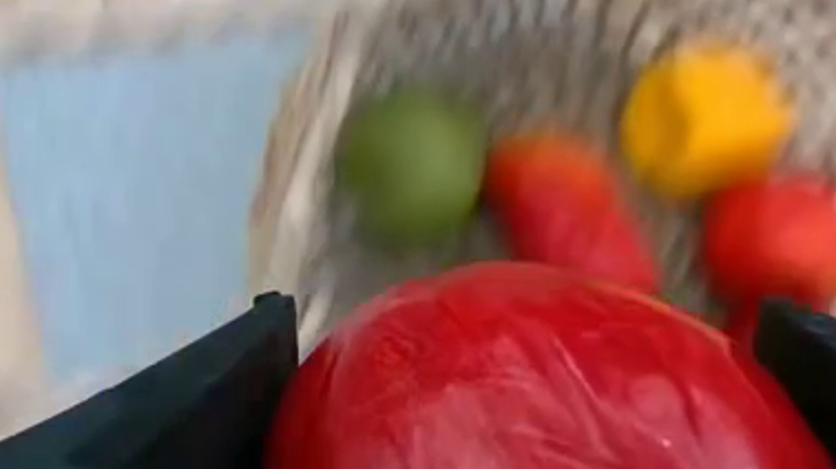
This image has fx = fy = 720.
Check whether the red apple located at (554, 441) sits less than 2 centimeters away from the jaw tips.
No.
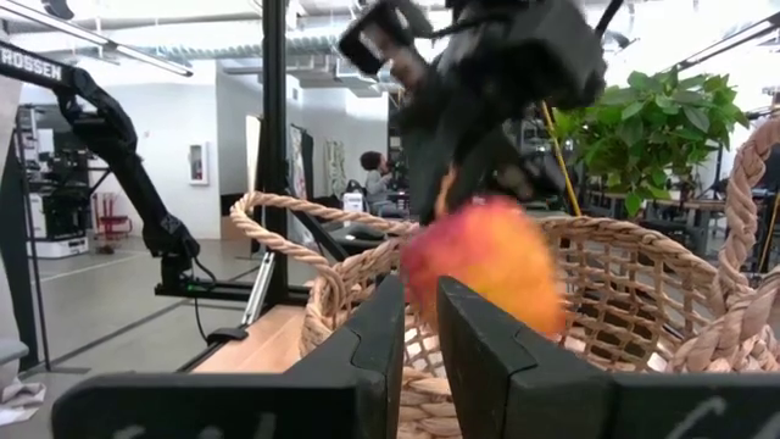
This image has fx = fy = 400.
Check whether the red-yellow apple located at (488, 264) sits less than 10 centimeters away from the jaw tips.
Yes.
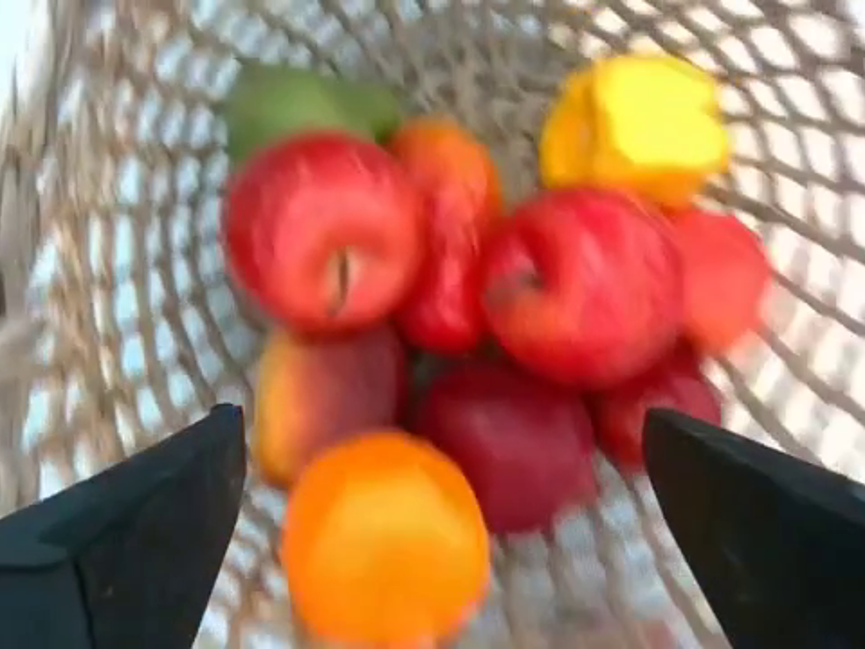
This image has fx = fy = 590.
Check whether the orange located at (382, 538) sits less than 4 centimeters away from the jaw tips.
No.
